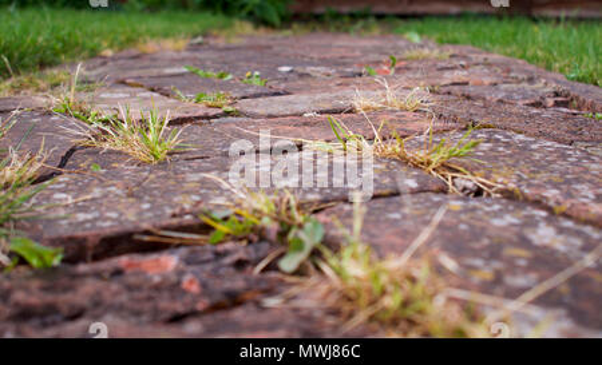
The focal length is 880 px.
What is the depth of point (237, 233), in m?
0.451
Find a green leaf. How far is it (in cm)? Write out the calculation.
Location: (35, 253)
Opposite edges: (11, 244), (59, 261)
Apparent size = √((59 − 11)² + (261 − 244)²) = 51 px
True size ≈ 2.5 cm
Depth = focal length × true size / apparent size = 880 × 2.5 / 51 = 43.1 cm
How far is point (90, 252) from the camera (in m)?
0.449
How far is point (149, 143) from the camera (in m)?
0.584
